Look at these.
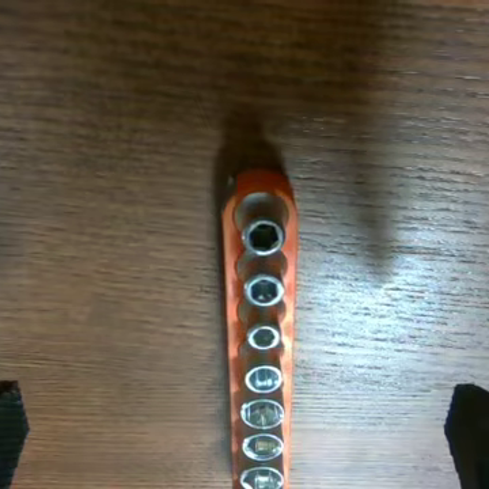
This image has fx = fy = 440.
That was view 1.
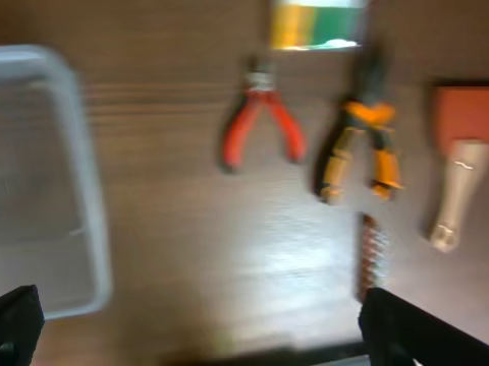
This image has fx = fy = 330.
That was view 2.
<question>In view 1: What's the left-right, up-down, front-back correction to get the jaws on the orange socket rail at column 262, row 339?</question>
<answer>0.3 inches right, 0.4 inches up, 0.4 inches forward</answer>
